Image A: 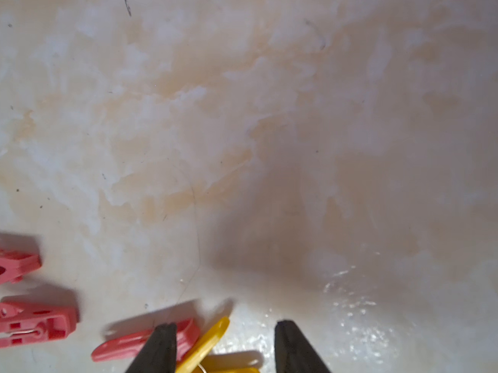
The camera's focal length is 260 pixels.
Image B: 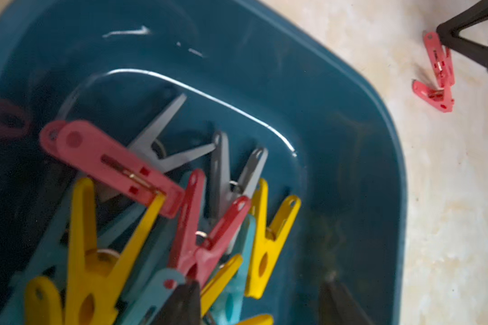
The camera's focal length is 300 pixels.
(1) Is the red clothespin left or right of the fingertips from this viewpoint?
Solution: left
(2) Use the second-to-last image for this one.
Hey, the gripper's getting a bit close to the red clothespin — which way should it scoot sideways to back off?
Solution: right
